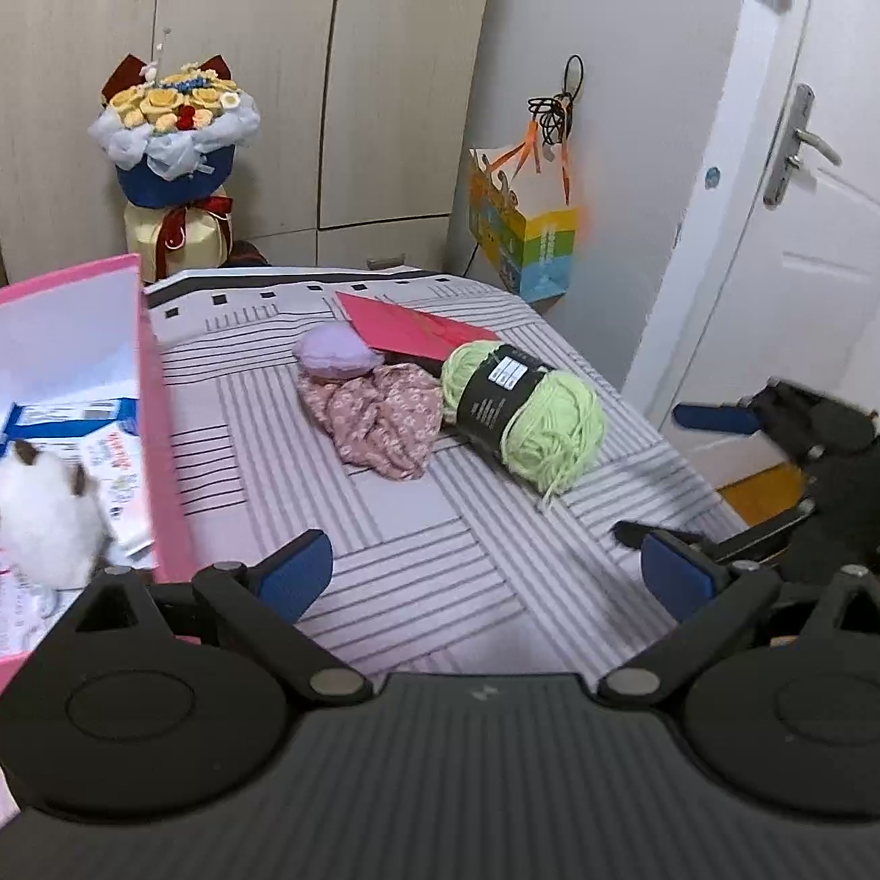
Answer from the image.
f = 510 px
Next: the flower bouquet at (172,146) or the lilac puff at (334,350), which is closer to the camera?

lilac puff

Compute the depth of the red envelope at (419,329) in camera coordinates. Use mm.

411

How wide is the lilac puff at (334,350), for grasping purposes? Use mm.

48

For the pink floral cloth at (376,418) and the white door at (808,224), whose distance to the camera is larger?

white door

